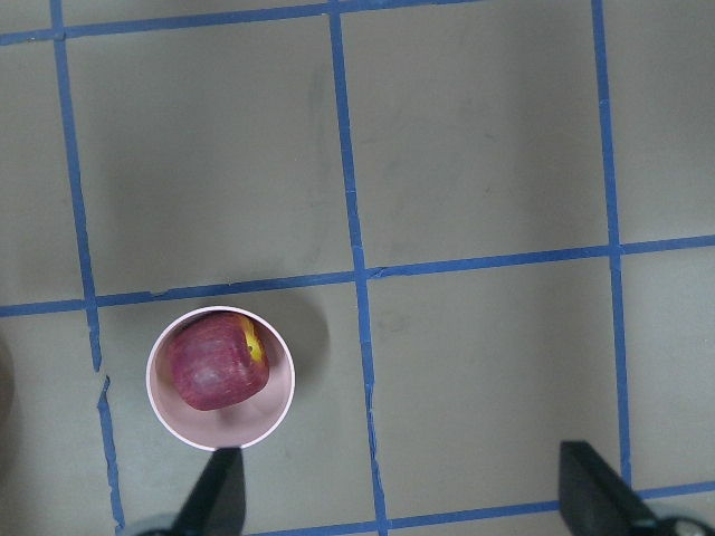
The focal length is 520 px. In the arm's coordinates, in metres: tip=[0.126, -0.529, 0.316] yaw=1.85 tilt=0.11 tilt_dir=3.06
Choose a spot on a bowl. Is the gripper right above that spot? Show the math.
Bowl: pixel (244, 423)
Going straight down, the gripper lands at: (363, 332)
Error right in the image ≈ -0.106 m
Error up in the image ≈ -0.075 m
Image right, in the arm's axes = (cos(yaw), sin(yaw)) = (cos(1.85), sin(1.85)) = (-0.276, 0.961)
Image up, in the arm's axes = (-sin(yaw), cos(yaw)) = (-0.961, -0.276)
Move = error right × image right + error up × image up = -0.106 × (-0.276, 0.961) + (-0.075) × (-0.961, -0.276) = (0.101, -0.081) m
Target = tip + move = (0.126, -0.529) + (0.101, -0.081) = (0.227, -0.610) m
Length of the move = √(0.101² + (-0.081)²) = 0.129 m
Lined up (within 0.02 m)? 0.129 ≥ 0.02, so no
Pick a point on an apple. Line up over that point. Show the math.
Apple: pixel (217, 354)
Going straight down, the gripper lands at: (363, 332)
Error right in the image ≈ -0.117 m
Error up in the image ≈ -0.007 m
Image right, in the arm's axes = (cos(yaw), sin(yaw)) = (cos(1.85), sin(1.85)) = (-0.276, 0.961)
Image up, in the arm's axes = (-sin(yaw), cos(yaw)) = (-0.961, -0.276)
Move = error right × image right + error up × image up = -0.117 × (-0.276, 0.961) + (-0.007) × (-0.961, -0.276) = (0.039, -0.111) m
Target = tip + move = (0.126, -0.529) + (0.039, -0.111) = (0.165, -0.640) m
Length of the move = √(0.039² + (-0.111)²) = 0.118 m
Lined up before moving (within 0.02 m)? 0.118 ≥ 0.02, so no
